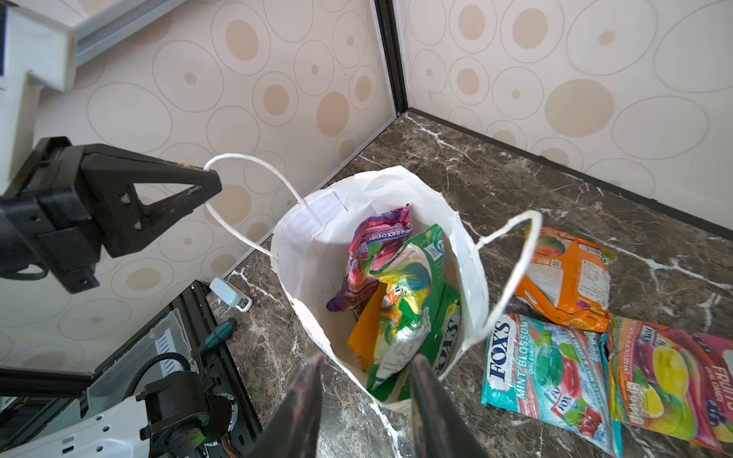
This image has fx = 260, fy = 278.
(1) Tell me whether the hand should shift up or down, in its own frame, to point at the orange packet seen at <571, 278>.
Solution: down
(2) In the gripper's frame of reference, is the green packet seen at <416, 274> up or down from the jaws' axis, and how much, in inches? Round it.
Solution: 2 in down
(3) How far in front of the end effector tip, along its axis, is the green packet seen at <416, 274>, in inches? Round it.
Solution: 5 in
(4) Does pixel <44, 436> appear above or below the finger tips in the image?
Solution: below
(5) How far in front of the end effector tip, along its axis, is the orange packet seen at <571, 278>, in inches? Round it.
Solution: 9 in
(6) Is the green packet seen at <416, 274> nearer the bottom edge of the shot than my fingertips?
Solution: no
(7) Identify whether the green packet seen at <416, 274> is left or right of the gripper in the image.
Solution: right
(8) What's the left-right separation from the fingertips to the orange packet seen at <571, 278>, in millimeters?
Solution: 306 mm right
